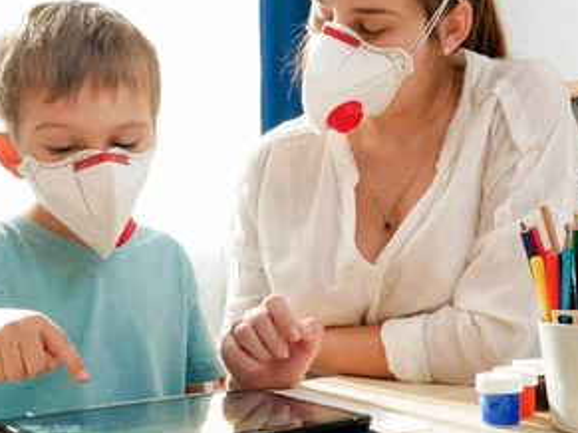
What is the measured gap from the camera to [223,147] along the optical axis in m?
2.38

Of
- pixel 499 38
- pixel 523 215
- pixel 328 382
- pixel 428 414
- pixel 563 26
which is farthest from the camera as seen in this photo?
pixel 563 26

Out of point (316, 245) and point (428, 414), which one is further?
point (316, 245)

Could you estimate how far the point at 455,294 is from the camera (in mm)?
1270

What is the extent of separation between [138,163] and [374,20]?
46cm

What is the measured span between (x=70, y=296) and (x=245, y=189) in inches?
18.0

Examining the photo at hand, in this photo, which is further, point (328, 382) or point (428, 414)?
point (328, 382)

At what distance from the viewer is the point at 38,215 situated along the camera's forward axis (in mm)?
1086

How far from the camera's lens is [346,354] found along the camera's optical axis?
121 centimetres

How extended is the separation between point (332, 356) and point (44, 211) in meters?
0.38

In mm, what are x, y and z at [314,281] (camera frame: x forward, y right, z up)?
(1354, 34, -85)

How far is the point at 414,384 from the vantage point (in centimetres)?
108

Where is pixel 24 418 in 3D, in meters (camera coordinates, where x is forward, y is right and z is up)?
(0.82, -0.21, -0.16)

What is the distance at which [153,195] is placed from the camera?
2.24m

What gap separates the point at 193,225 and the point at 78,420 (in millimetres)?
1527

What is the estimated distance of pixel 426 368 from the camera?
115 centimetres

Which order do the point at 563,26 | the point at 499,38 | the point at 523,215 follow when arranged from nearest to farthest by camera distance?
the point at 523,215
the point at 499,38
the point at 563,26

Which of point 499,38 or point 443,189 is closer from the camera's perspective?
point 443,189

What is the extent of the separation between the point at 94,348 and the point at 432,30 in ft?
2.25

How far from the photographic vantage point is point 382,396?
0.99m

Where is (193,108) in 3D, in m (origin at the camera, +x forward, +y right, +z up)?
(2.32, -0.22, 0.25)

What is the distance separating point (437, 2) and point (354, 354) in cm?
53

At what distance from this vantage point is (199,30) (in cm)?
232
